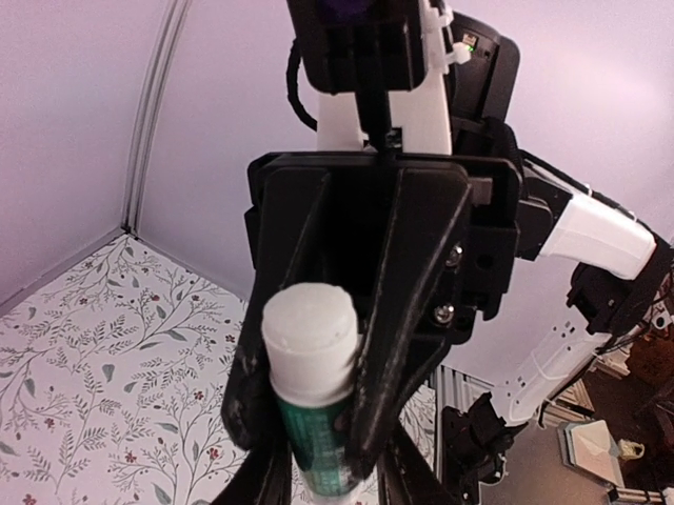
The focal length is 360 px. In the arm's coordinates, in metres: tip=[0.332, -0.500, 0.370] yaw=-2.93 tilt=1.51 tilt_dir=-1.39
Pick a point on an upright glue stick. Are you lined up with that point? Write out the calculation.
Upright glue stick: pixel (308, 347)
Going straight down, the gripper lands at: (335, 429)
Gap right in the image ≈ -0.023 m
Gap up in the image ≈ -0.013 m (as if seen from straight overhead; perspective puts the point's pixel above the landing spot)
Image right, in the arm's axes = (cos(yaw), sin(yaw)) = (cos(-2.93), sin(-2.93)) = (-0.978, -0.210)
Image up, in the arm's axes = (-sin(yaw), cos(yaw)) = (0.210, -0.978)
Move = gap right × image right + gap up × image up = -0.023 × (-0.978, -0.210) + (-0.013) × (0.210, -0.978) = (0.020, 0.018) m
Goal = tip + move = (0.332, -0.500) + (0.020, 0.018) = (0.352, -0.482) m
Length of the move = √(0.020² + 0.018²) = 0.027 m
Lined up (within 0.02 m)? 0.027 ≥ 0.02, so no
